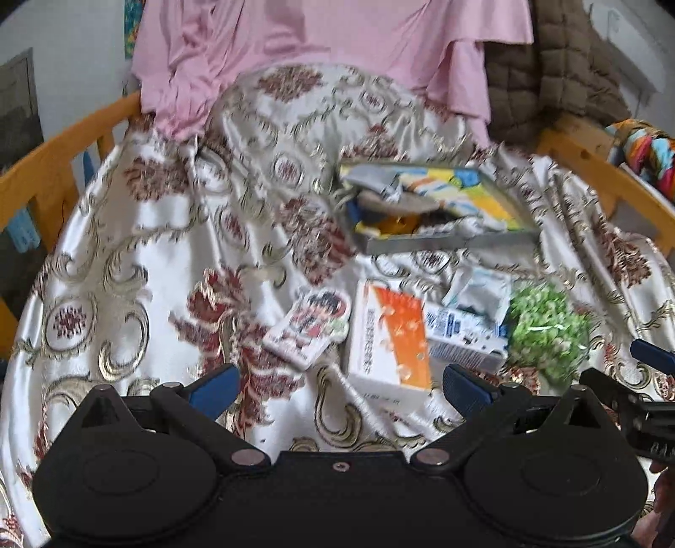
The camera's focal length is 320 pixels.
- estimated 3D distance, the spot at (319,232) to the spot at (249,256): 4.4 in
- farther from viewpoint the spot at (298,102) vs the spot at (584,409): the spot at (298,102)
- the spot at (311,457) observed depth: 2.5 in
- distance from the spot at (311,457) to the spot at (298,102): 27.2 in
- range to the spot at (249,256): 15.2 in
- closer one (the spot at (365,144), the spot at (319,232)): the spot at (319,232)
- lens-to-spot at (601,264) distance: 16.4 in
